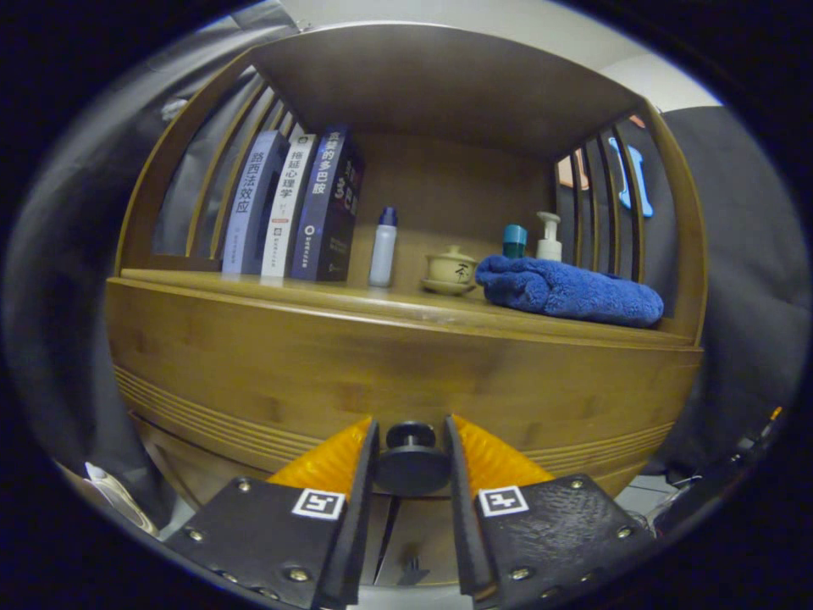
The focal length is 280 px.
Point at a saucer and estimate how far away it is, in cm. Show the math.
Pixel: (443, 286)
Endpoints: (423, 285), (471, 290)
Size in the image = √((471 − 423)² + (290 − 285)²) = 48 px
Actual size ≈ 7.0 cm
Distance from the camera = focal length × actual size / size in the image = 280 × 7.0 / 48 = 40.8 cm
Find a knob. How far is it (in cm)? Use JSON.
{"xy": [412, 464], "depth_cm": 10.8}
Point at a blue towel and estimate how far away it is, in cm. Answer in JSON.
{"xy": [529, 285], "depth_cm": 21.6}
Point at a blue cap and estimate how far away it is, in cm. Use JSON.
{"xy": [514, 231], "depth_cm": 40.6}
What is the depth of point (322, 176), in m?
0.314
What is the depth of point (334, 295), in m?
0.147
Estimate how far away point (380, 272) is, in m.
0.400
